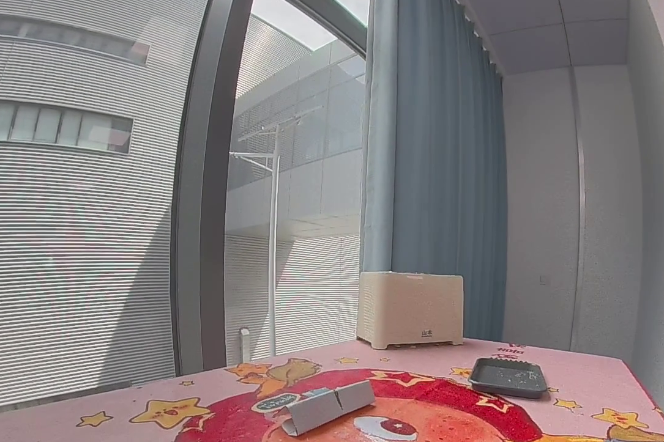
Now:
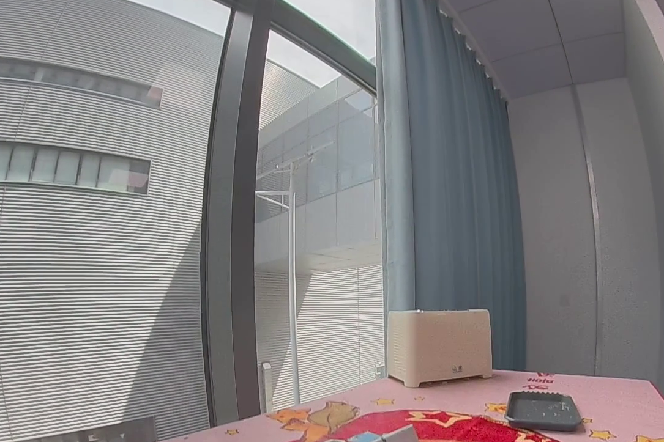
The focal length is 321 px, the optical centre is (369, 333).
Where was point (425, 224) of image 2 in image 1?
[405, 189]
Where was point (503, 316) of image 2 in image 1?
[482, 294]
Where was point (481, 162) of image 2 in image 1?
[470, 134]
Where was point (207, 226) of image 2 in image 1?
[179, 185]
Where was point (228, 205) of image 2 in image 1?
[201, 156]
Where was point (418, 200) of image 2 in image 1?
[400, 164]
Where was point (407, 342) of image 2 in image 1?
[377, 302]
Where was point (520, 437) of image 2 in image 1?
[482, 400]
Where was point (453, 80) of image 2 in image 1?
[447, 48]
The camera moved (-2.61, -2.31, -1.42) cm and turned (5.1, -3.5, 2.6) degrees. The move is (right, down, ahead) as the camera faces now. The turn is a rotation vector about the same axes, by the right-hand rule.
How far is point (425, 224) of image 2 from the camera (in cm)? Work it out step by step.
In image 1: (405, 189)
Lens distortion: too large to triangulate
Depth ~ 109.4 cm
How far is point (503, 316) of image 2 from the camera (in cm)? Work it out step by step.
In image 1: (482, 294)
Lens distortion: small
Corrected for the turn = (482, 294) rotated by (-5.1, 3.5, -2.6) degrees = (502, 317)
Shift in x = 502 - 503 = -1 px, too small to triangulate
Depth ~ 203.4 cm
